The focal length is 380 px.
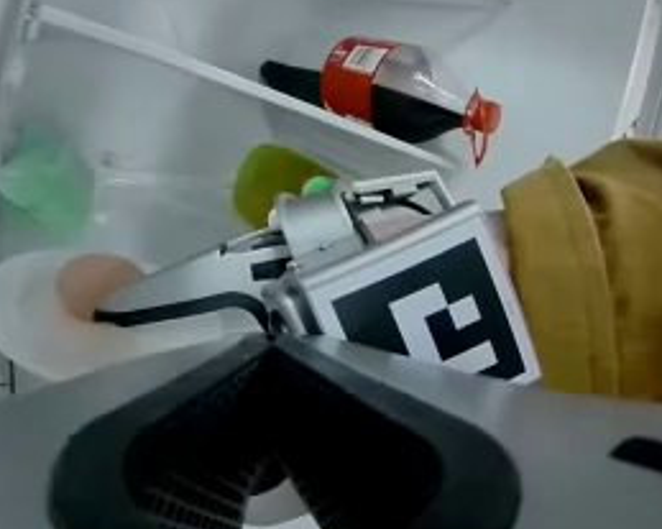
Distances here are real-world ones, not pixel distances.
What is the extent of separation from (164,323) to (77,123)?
0.329 meters

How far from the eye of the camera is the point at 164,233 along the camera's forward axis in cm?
39.5

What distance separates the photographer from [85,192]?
31.5cm

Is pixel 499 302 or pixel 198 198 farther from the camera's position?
pixel 198 198

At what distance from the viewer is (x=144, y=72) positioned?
37.7 centimetres

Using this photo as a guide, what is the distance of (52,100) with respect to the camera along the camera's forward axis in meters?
0.323

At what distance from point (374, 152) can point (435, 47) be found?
146mm

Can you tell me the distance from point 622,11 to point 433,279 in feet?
1.252

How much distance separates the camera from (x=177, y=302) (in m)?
0.171

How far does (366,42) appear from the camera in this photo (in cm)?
35.7

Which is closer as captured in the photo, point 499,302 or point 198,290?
point 499,302

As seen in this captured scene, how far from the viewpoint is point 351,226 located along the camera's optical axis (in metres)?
0.151

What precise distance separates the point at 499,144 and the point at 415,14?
7.81 inches

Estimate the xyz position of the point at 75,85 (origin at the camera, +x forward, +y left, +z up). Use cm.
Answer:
(33.2, 28.0, 18.3)

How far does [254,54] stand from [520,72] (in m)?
0.329

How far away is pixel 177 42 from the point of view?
380 mm

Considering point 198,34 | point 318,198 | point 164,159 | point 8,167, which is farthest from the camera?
point 164,159

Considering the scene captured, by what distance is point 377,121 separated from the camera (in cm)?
36.1

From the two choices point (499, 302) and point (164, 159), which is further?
point (164, 159)

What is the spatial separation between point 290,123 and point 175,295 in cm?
40.6

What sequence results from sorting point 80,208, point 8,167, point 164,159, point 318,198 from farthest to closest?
point 164,159 > point 80,208 > point 8,167 > point 318,198

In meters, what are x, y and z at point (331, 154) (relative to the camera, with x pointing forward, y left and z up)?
(0.491, -0.002, 0.142)

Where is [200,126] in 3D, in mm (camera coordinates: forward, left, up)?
(459, 170, 175)
